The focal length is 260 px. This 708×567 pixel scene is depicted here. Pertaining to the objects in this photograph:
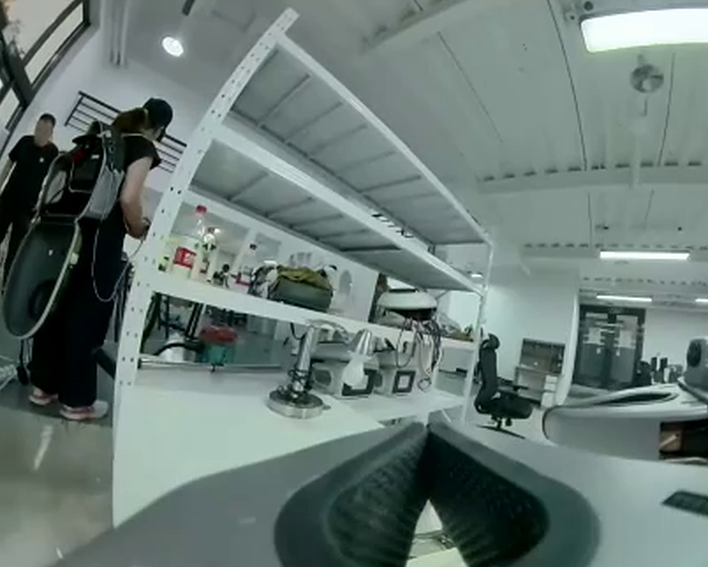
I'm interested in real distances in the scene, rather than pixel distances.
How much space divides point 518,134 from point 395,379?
2232mm

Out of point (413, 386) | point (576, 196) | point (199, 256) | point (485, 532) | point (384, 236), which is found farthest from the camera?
point (576, 196)

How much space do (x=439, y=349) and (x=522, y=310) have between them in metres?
3.934

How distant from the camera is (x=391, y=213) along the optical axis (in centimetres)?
191.0

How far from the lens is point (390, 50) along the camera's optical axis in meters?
1.350

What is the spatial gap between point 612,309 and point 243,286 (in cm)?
599.0

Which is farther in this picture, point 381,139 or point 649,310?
point 649,310

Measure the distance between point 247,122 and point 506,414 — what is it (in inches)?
118.90

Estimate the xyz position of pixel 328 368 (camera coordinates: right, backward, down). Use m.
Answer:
(-0.128, -1.234, 0.398)

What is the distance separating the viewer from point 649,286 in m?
3.151

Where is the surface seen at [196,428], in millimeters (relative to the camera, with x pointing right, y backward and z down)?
(-316, -463, 272)

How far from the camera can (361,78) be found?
68.99 inches

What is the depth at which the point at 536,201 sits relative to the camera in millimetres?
2642

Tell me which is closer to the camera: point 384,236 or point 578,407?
point 578,407

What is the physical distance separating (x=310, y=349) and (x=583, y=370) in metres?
5.640

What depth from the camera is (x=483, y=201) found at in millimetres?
2946

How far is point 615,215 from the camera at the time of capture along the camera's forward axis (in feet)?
7.100

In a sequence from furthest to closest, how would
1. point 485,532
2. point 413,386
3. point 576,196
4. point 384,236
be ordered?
1. point 576,196
2. point 413,386
3. point 384,236
4. point 485,532

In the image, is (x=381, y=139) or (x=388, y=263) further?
(x=388, y=263)

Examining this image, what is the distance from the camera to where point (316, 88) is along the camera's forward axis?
91.5 cm

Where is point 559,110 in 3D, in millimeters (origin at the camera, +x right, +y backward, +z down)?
(1468, -1410, -1364)

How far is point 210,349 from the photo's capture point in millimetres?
1943

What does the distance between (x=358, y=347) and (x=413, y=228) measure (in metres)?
1.653
